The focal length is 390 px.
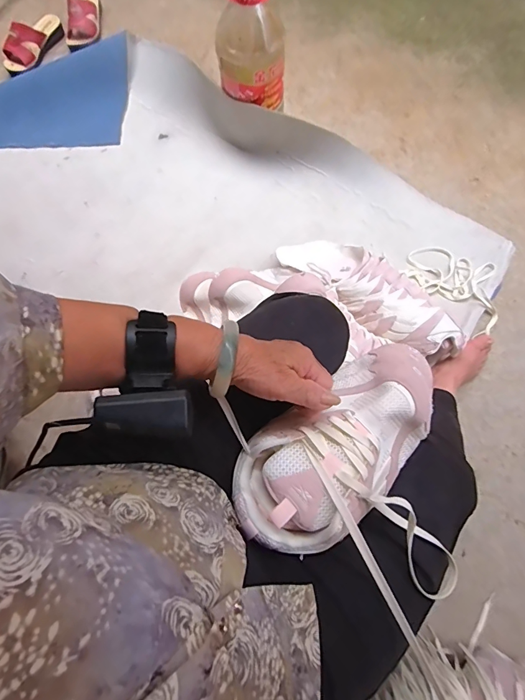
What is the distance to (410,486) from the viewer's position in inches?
16.67

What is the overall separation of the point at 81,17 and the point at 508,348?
142.7 centimetres

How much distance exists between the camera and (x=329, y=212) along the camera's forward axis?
98.1 centimetres

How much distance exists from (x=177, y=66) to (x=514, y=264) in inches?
38.87

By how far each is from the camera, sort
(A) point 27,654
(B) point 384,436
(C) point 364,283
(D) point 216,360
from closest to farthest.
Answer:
1. (A) point 27,654
2. (D) point 216,360
3. (B) point 384,436
4. (C) point 364,283

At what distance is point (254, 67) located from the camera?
2.681 feet

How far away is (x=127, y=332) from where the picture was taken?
0.937ft

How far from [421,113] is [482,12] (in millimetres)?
432

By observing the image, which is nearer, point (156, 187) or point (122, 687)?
point (122, 687)

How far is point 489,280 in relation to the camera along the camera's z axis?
0.89 meters

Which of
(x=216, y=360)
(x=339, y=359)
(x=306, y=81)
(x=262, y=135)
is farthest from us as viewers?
(x=306, y=81)

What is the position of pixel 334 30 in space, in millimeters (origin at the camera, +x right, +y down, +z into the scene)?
(215, -946, 1143)

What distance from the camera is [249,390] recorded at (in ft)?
1.05

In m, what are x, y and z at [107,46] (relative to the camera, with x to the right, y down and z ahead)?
(-0.418, -0.818, 1.038)

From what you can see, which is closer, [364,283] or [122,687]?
[122,687]

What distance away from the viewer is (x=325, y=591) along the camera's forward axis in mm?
369

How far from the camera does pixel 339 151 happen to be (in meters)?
0.95

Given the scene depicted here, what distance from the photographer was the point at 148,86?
1026 millimetres

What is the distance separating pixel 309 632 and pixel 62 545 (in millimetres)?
250

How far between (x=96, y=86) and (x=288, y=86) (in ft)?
1.71

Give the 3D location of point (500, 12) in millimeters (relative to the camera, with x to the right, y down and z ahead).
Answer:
(700, -993, 1134)

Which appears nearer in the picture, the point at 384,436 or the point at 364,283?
the point at 384,436

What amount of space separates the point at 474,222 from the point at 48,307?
97.2cm
